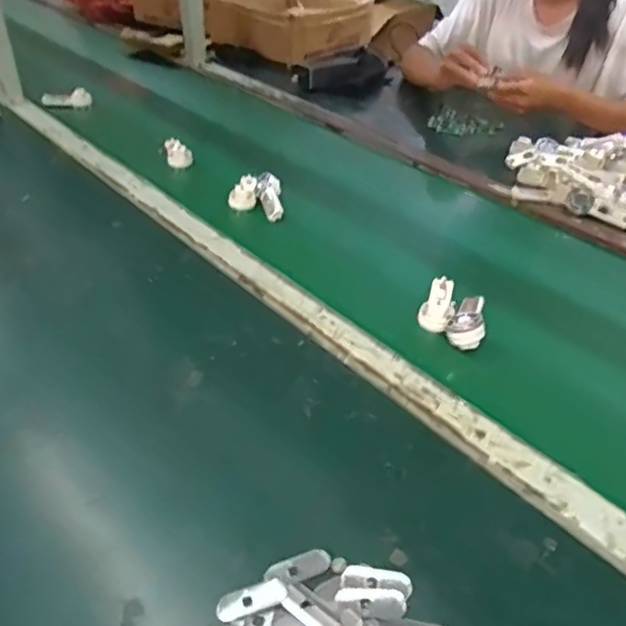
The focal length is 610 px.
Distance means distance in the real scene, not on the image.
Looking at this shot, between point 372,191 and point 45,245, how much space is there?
53.2 cm

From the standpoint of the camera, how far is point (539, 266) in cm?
99.1

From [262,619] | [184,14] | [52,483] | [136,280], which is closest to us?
[262,619]

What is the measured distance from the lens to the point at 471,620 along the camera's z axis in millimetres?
426

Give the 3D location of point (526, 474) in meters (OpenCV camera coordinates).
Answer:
(0.184, 0.140, 0.526)

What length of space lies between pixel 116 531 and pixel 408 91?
115.8cm

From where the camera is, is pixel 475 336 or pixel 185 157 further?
pixel 185 157

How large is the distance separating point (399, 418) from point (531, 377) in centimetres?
50.9

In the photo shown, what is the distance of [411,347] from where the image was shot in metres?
1.060

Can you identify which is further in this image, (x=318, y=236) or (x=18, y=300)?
(x=318, y=236)

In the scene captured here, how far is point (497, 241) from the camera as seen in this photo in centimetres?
100.5

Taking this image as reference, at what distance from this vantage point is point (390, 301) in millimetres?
1068

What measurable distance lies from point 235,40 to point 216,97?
257 mm

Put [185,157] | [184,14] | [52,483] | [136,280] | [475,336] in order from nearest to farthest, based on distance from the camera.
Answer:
[52,483], [475,336], [136,280], [185,157], [184,14]

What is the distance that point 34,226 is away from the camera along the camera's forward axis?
85.4cm

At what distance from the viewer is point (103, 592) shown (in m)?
0.444

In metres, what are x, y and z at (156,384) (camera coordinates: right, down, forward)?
(-0.157, 0.072, 0.609)

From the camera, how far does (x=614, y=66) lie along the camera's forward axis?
1128 millimetres

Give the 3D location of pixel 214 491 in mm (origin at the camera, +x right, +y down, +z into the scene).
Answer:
(-85, 155, 527)

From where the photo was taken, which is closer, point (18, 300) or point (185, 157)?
point (18, 300)

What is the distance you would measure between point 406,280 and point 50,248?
570mm

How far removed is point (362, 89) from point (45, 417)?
948 mm

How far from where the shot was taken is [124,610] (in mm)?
434
